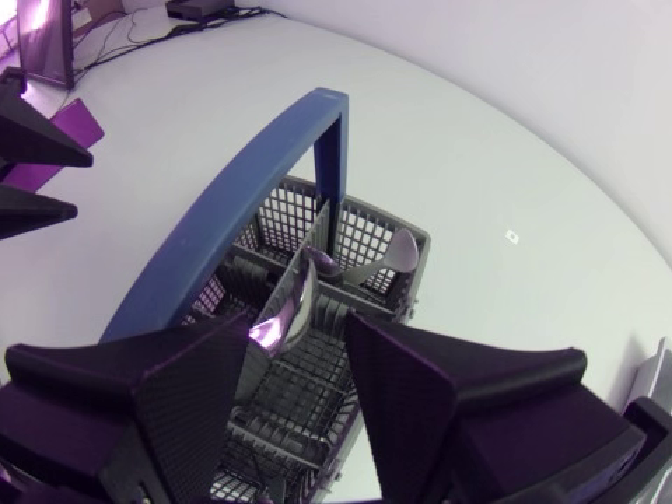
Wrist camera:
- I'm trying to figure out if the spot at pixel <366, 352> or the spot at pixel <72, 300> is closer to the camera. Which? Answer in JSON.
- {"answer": "spot at pixel <366, 352>"}
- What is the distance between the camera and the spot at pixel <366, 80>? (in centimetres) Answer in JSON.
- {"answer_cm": 50.2}
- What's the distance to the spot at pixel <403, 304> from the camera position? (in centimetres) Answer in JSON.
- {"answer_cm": 18.6}
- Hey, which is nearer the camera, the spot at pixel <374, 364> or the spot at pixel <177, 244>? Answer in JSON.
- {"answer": "spot at pixel <177, 244>"}
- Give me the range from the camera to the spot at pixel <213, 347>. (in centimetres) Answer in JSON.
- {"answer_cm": 8.7}
